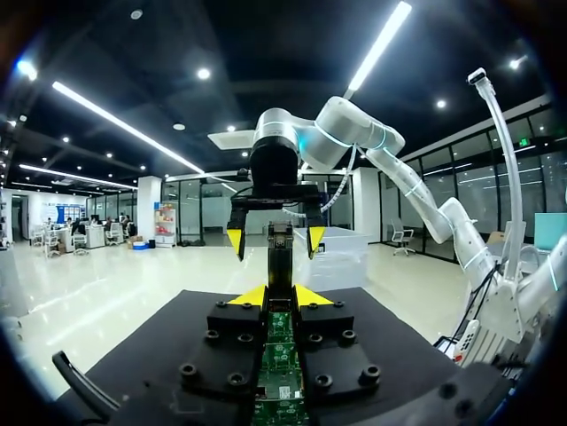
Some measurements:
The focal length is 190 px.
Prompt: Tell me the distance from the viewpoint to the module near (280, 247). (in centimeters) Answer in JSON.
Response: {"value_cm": 11.7}

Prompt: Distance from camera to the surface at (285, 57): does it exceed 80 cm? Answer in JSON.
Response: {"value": true}

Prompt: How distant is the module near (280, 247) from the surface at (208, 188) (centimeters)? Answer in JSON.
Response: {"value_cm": 603.5}

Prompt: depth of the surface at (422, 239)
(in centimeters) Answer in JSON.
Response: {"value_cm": 415.1}

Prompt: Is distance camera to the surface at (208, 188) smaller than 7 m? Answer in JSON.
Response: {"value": true}

